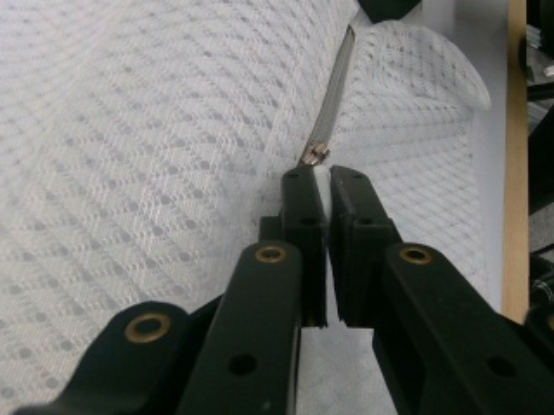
Between pixel (492, 95) and the metal slider at (317, 154), the object deeper in the scene is pixel (492, 95).
Pixel (442, 227) lies at roughly 0.15 metres from the camera.
The real-world distance between the metal slider at (317, 154) and the closed zipper at (331, 95) is approximately 0.03 metres.
From the look of it, pixel (291, 308) is 0.06 metres from the camera.
